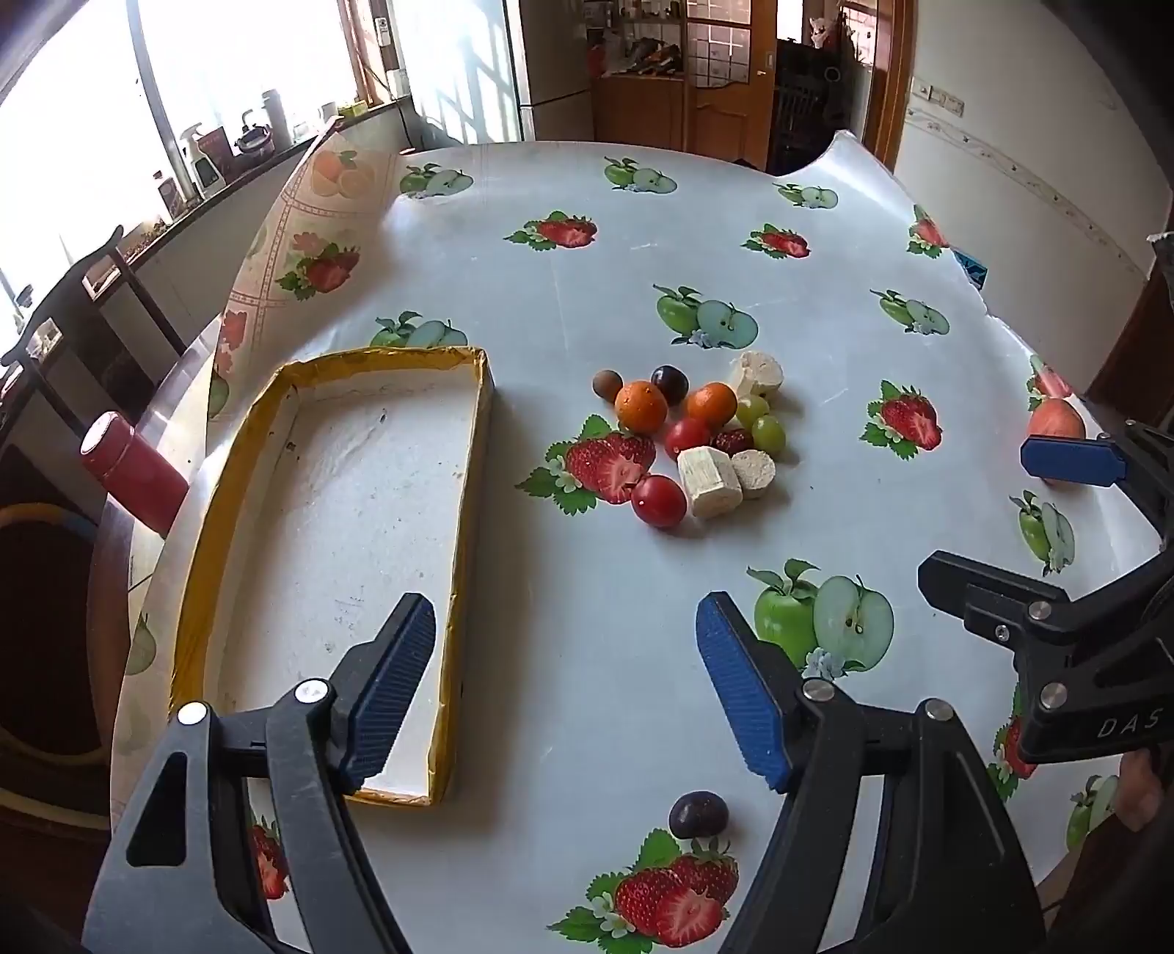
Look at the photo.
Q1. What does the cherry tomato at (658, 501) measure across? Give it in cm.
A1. 3.4cm

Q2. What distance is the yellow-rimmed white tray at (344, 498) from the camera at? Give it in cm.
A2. 30.0cm

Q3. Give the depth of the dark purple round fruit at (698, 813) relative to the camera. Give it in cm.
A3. 15.9cm

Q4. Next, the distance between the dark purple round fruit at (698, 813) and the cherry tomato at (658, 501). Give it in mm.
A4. 172mm

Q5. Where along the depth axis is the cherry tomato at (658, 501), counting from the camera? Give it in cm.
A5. 25.8cm

